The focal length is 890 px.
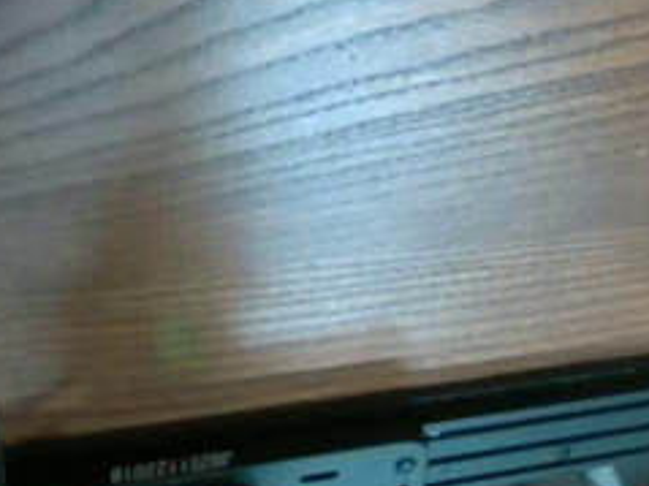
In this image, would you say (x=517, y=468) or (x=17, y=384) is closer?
(x=17, y=384)

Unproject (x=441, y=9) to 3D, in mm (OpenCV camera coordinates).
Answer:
(34, -69, 253)

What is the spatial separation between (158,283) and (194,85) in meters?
0.085

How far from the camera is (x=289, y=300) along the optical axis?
336 millimetres

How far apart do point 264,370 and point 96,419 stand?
0.225 ft

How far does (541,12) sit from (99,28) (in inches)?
5.03

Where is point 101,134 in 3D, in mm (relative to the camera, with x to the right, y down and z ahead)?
(-65, -33, 271)

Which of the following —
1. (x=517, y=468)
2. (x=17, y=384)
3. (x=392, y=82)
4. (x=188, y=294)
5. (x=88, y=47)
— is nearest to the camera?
(x=88, y=47)

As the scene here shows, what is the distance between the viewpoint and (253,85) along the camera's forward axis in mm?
265

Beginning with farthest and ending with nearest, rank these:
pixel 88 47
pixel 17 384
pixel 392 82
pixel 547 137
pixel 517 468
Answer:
pixel 517 468
pixel 17 384
pixel 547 137
pixel 392 82
pixel 88 47

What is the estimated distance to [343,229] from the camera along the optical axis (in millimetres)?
312

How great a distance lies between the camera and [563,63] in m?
0.272

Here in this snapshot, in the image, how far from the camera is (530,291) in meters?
0.352

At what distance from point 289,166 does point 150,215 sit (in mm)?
48

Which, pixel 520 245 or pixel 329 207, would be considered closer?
pixel 329 207

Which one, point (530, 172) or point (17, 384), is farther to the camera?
point (17, 384)

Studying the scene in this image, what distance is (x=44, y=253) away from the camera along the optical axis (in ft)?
0.994

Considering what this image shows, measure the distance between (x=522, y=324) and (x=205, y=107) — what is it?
17.1 cm

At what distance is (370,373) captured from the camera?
1.233ft

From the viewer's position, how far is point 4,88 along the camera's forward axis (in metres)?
0.256

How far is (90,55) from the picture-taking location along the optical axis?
251 millimetres

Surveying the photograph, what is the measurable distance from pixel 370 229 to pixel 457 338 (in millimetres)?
79

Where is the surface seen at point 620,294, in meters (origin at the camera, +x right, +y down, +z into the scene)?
(0.124, 0.022, 0.362)
